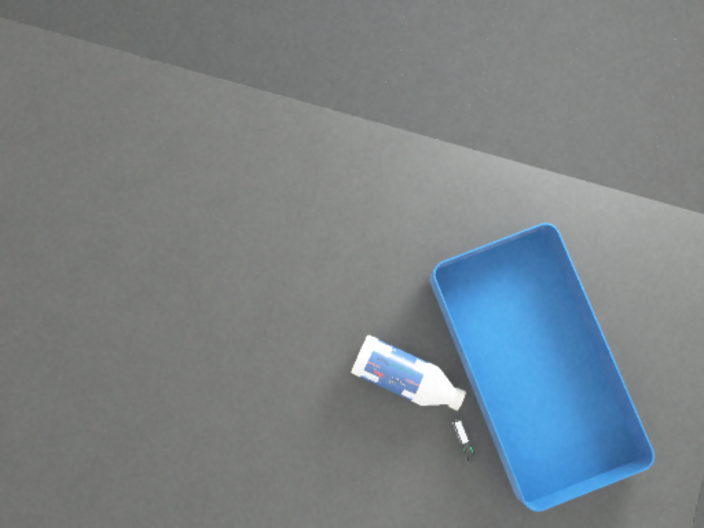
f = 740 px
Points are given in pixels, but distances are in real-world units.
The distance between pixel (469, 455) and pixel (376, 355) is 20 centimeters.
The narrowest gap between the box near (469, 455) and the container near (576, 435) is 4 centimeters.
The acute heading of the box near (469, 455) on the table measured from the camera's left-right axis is 69 deg.
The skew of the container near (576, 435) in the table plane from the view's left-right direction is 69 deg.
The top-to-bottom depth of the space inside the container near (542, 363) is 6 centimeters.
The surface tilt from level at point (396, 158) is 0 deg.
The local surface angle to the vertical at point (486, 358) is 90 deg.
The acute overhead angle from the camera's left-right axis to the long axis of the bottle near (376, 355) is 25 deg.
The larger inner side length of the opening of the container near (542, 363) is 37 centimeters.
